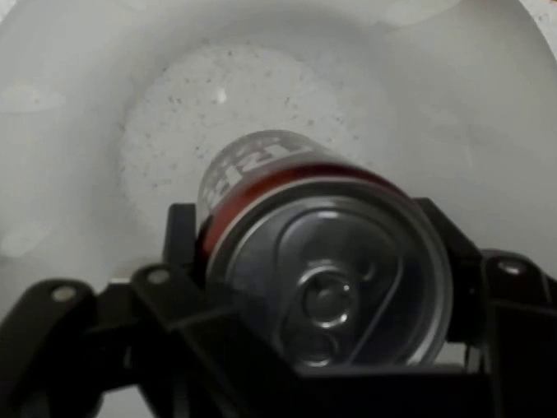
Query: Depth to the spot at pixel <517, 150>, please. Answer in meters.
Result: Somewhere near 0.227 meters.
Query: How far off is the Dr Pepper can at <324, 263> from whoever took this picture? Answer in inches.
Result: The camera is 5.8 inches from the Dr Pepper can at <324, 263>.
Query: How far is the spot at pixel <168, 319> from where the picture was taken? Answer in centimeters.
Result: That's 10.6 centimeters.
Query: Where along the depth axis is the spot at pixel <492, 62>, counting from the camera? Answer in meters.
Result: 0.214 meters or so.
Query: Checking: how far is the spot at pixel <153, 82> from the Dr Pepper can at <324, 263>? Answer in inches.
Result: Close to 5.8 inches.
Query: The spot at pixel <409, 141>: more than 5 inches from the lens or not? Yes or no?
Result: Yes
